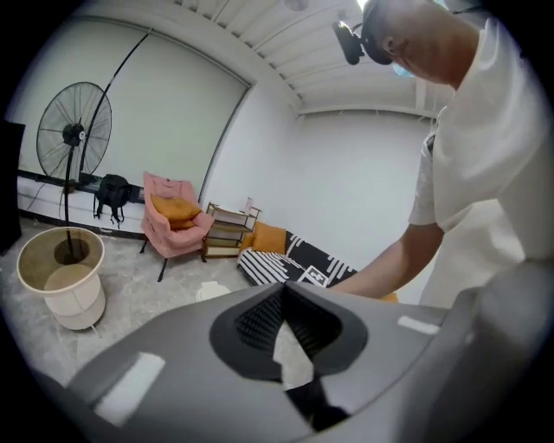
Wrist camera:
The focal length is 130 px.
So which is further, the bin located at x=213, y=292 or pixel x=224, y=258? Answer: Pixel x=224, y=258.
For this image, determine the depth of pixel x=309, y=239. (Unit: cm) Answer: 173.2 cm.
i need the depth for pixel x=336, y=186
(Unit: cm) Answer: 158.4 cm.
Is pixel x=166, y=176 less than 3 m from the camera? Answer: Yes.
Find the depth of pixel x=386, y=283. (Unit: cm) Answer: 24.6 cm.
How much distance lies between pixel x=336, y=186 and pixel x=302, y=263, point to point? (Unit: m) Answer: 1.086 m.
